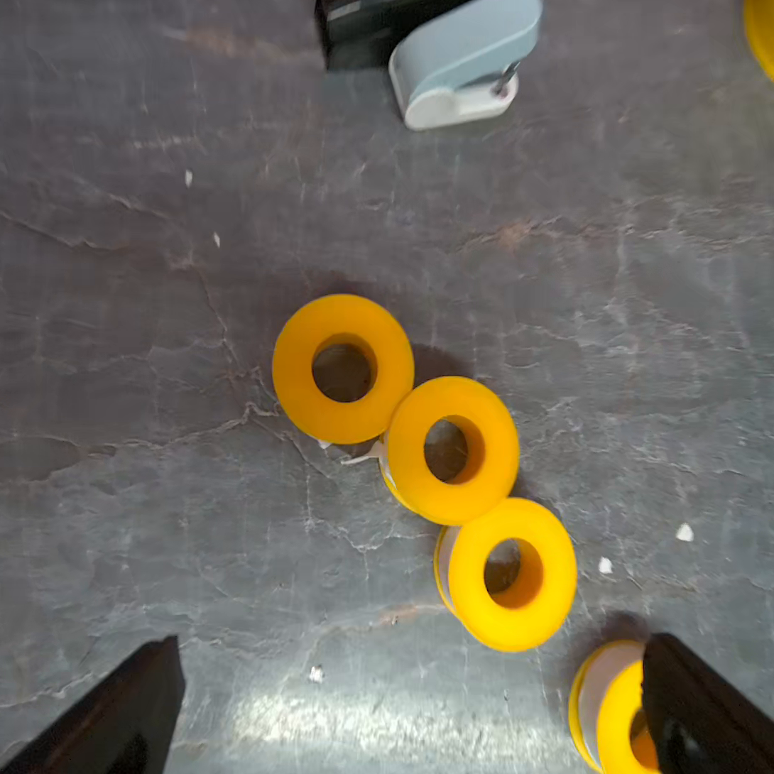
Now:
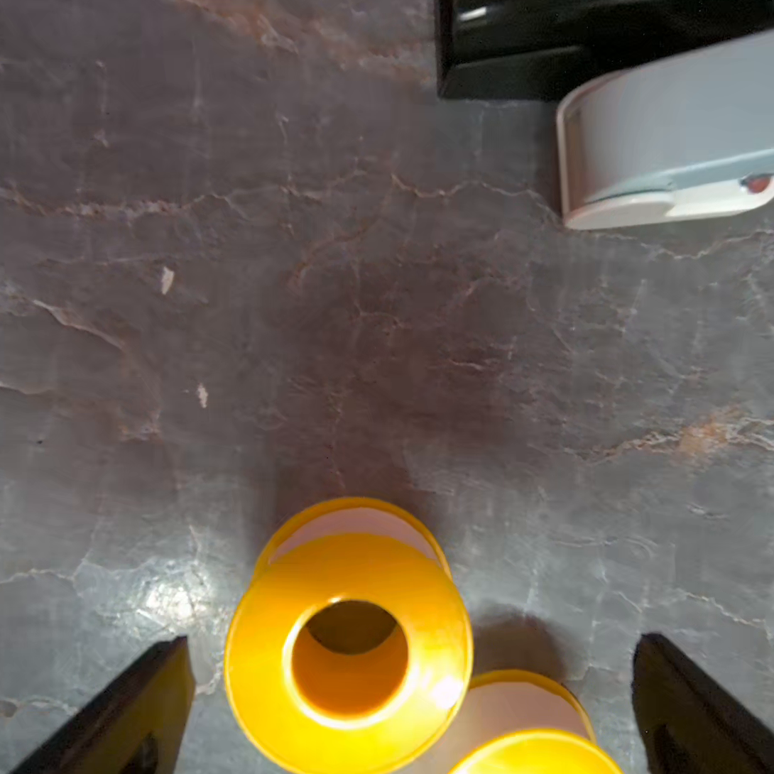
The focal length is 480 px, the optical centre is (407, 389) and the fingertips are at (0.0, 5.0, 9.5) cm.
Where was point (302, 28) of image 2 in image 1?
[248, 45]
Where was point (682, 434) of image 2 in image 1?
[500, 233]
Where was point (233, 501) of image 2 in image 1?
[242, 300]
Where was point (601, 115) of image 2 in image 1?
[406, 54]
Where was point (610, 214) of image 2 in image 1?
[424, 107]
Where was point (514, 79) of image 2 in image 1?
[363, 55]
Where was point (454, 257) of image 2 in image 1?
[350, 151]
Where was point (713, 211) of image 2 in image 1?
[484, 111]
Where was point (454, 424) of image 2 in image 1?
[367, 241]
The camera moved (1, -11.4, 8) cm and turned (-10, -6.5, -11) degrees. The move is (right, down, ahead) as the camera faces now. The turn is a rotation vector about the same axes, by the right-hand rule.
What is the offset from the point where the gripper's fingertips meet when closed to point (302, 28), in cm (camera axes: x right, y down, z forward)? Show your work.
Same point in image 1: (248, 45)
Lens distortion: small, but non-square pixels can throw off triangulation
Depth by eye ≈ 12.1 cm
Right of the camera ≈ -2.6 cm
Down from the camera ≈ -8.6 cm
Offset = (right, down, depth) - fingertips = (-2.6, -8.6, 12.1) - (0.0, 5.0, 9.5) = (-2.6, -13.6, 2.6) cm
Between the fingers? no
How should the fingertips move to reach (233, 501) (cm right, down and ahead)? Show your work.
Same point in image 1: (242, 300)
Lens distortion: small
With the camera's turn undone = (242, 300) rotated by (10, 6.5, 11) degrees = (322, 188)
Shift in y = 188 - 501 = -313 px
Pixels from centre = 188 - 389 = -201 px
Depth = (focal length × move down - pixels from centre × move ahead) / shift = (480 × (-11.4) - (-201) × 8) / (-313) = (-5472 - (-1608)) / (-313) = -3864 / (-313) = 12.3 cm
Right of the camera ≈ -4.5 cm
Down from the camera ≈ 2.7 cm
Offset = (right, down, depth) - fingertips = (-4.5, 2.7, 12.3) - (0.0, 5.0, 9.5) = (-4.5, -2.3, 2.8) cm
Between the fingers? no
